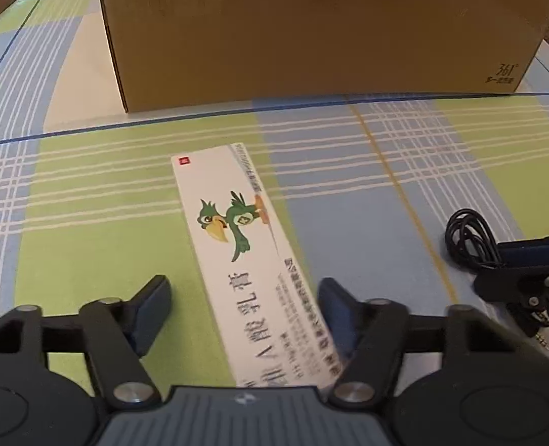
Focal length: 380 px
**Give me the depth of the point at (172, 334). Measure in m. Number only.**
0.156

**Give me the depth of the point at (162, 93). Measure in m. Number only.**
0.218

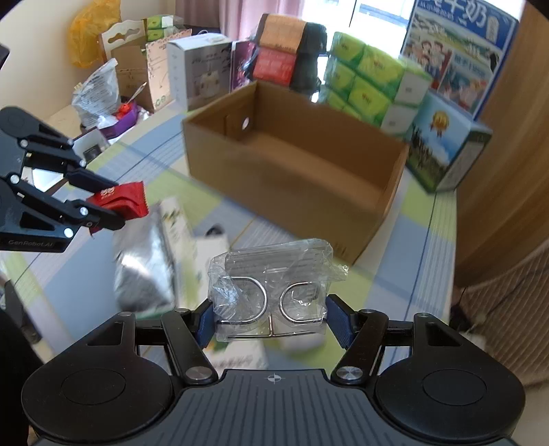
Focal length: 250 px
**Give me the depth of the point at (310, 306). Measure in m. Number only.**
0.125

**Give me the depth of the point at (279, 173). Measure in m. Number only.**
0.328

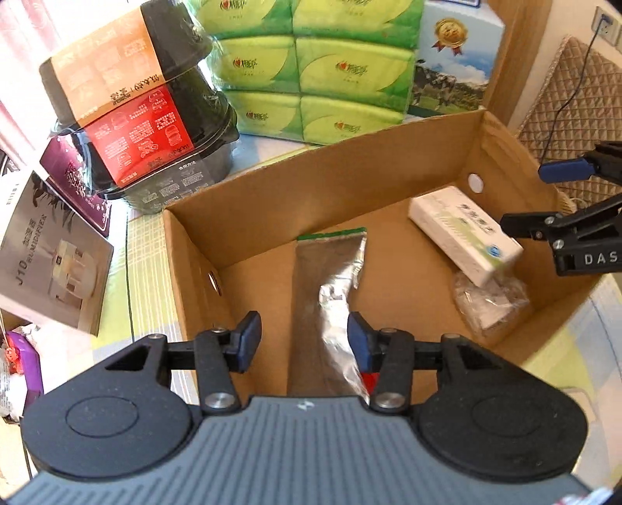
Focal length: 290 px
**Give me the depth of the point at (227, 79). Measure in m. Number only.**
0.329

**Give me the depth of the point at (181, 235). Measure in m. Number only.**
0.209

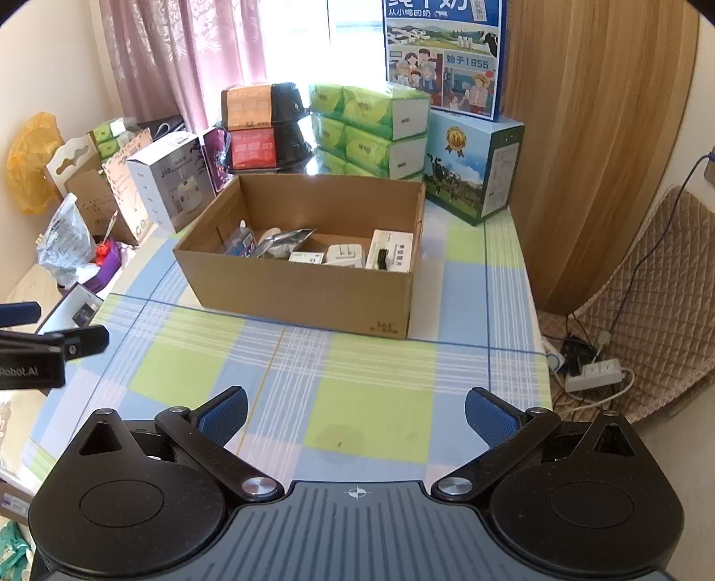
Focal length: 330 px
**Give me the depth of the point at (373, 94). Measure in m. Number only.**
0.469

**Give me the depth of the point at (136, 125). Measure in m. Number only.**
1.105

